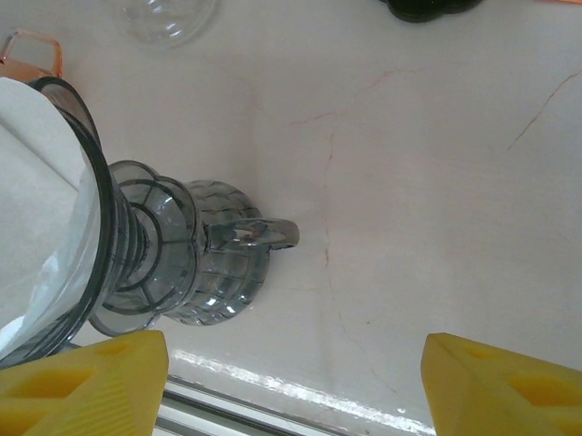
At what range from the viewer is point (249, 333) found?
0.28 metres

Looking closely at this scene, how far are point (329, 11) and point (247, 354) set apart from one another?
281 mm

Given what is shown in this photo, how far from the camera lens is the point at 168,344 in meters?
0.30

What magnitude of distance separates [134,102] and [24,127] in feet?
0.72

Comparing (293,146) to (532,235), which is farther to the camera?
(293,146)

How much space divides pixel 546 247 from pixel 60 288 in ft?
0.88

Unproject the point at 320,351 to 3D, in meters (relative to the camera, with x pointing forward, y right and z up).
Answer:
(0.264, 0.022, -0.096)

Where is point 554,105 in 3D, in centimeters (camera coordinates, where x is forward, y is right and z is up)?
(24.6, 17.8, 7.6)

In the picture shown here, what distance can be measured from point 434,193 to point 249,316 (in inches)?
6.45

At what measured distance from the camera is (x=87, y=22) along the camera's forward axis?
36.7 cm

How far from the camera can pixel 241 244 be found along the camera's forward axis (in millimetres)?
203

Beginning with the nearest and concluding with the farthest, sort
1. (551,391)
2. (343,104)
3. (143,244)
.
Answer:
(551,391) < (143,244) < (343,104)

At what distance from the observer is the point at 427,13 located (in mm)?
268

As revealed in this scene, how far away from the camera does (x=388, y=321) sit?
10.03 inches

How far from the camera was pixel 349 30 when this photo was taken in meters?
0.29

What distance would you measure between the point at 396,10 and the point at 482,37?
66 millimetres

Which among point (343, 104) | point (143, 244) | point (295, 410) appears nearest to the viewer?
point (143, 244)

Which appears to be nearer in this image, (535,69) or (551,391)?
(551,391)

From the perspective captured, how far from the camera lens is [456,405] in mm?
76

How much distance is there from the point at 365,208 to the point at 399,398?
13.2 centimetres

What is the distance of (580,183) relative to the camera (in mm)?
236

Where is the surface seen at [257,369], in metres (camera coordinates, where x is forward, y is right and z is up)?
(0.274, -0.025, -0.114)

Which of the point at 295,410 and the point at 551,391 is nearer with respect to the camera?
the point at 551,391
